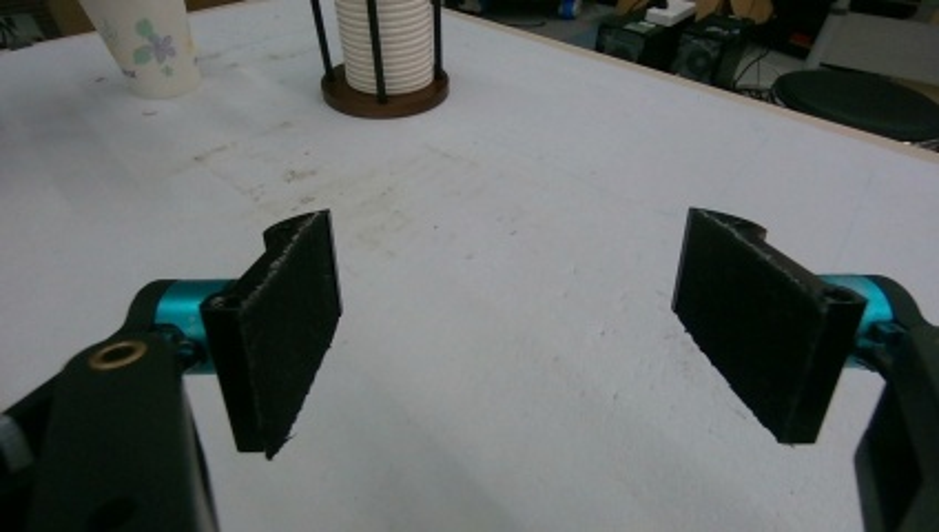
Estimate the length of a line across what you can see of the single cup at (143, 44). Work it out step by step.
Physical size ≈ 6.1 cm
Edges: (109, 53), (190, 33)
Apparent size = √((190 − 109)² + (53 − 33)²) = 83 px
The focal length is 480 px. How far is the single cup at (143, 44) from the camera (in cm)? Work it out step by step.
Distance = focal length × physical size ÷ apparent size = 480 × 6.1 ÷ 83 = 35.3 cm
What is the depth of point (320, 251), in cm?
10.0
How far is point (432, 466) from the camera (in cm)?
17.5
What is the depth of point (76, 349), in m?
0.210
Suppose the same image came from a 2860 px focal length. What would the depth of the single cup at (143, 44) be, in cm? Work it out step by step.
Distance = focal length × physical size ÷ apparent size = 2860 × 6.1 ÷ 83 = 210.2 cm
